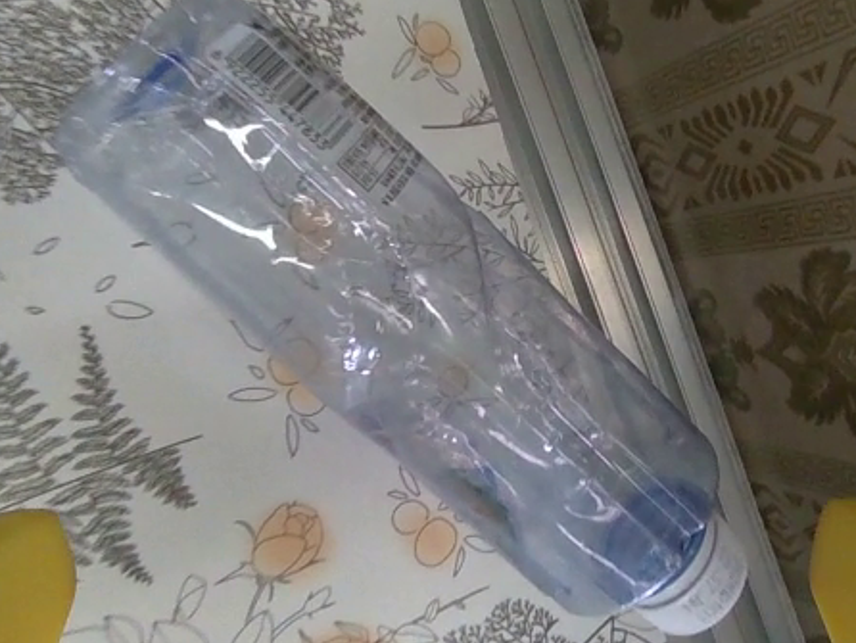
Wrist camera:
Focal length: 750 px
Which way, left or right, would the crushed bottle at pixel column 390, row 317 travel in the picture if someone kicked it straight away from the metal rail at pixel column 572, row 183?
=> left
If objects in the photo were listed from top to bottom, which of the metal rail at pixel column 572, row 183 or the crushed bottle at pixel column 390, row 317 would come later?
=> the crushed bottle
Does moving the metal rail at pixel column 572, row 183 leftward, as the camera sees it, eat into the gap between it and the crushed bottle at pixel column 390, row 317?
=> yes
